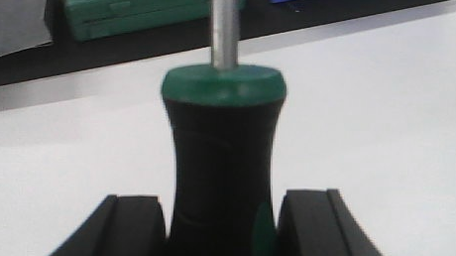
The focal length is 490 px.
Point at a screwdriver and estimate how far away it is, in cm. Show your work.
Position in the image: (223, 105)
Endpoints: (171, 123), (276, 123)
Apparent size = 276 − 171 = 105 px
Physical size ≈ 2.1 cm
Depth = focal length × physical size / apparent size = 490 × 2.1 / 105 = 9.8 cm
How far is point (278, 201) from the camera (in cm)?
53.1
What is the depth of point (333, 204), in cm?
10.3
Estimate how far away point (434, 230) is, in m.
0.525
